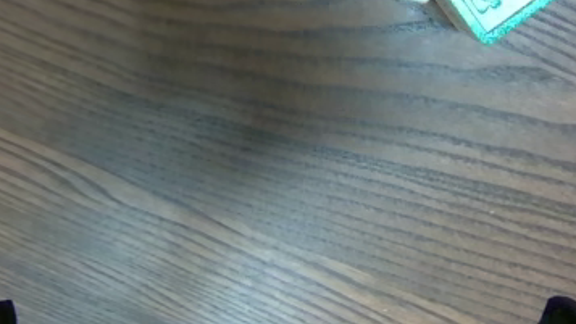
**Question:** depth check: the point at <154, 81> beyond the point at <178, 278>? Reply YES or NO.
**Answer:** NO

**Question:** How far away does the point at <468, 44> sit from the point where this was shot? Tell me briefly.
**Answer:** About 0.215 m.

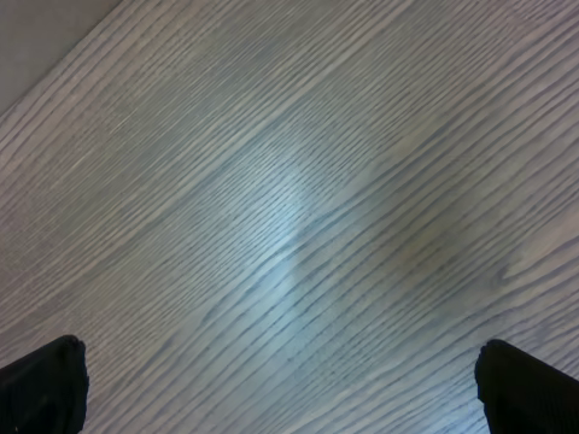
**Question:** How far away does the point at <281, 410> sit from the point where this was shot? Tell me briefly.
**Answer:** About 0.321 m.

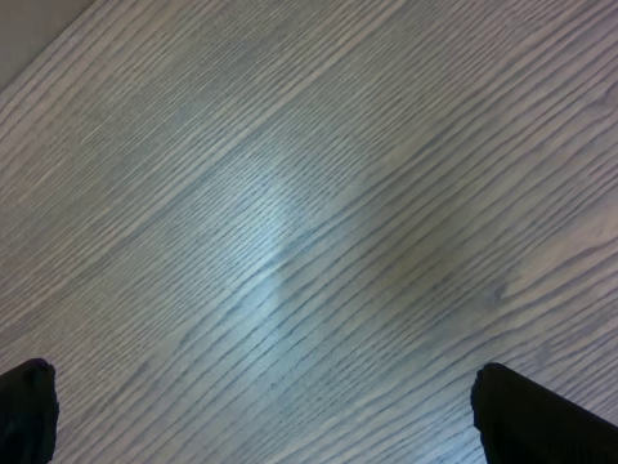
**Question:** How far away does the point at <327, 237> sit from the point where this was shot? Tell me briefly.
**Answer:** About 0.315 m.

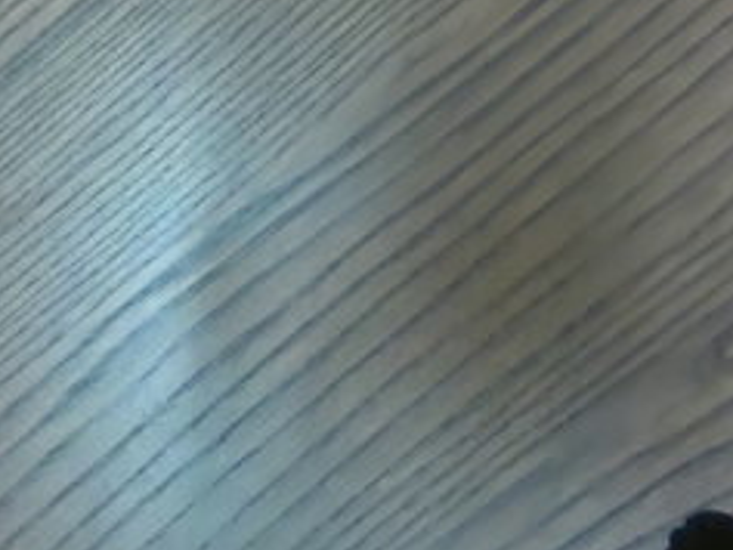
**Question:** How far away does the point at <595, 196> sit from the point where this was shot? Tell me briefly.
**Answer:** About 0.318 m.

